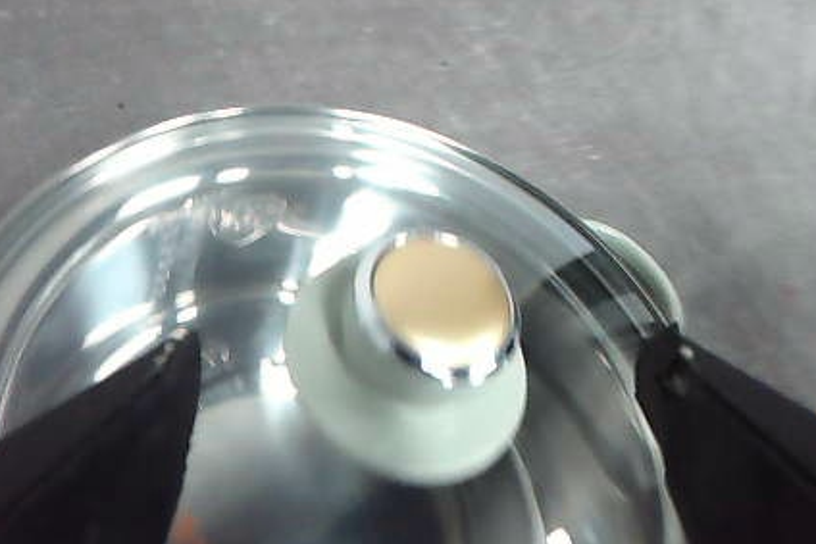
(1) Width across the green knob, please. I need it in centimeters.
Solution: 5.9
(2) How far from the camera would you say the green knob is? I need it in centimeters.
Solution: 21.4
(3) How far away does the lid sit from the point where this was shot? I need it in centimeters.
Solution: 30.5
